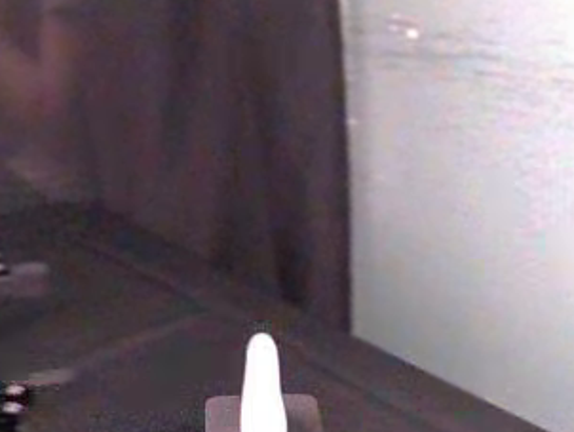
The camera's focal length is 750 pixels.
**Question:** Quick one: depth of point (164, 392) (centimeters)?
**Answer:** 52.3

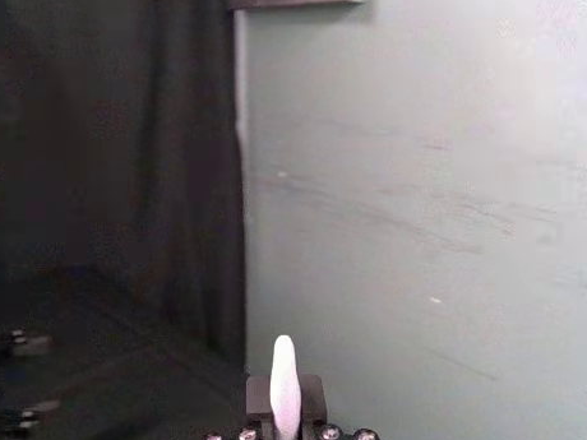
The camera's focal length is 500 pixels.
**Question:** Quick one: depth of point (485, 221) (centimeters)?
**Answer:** 72.6

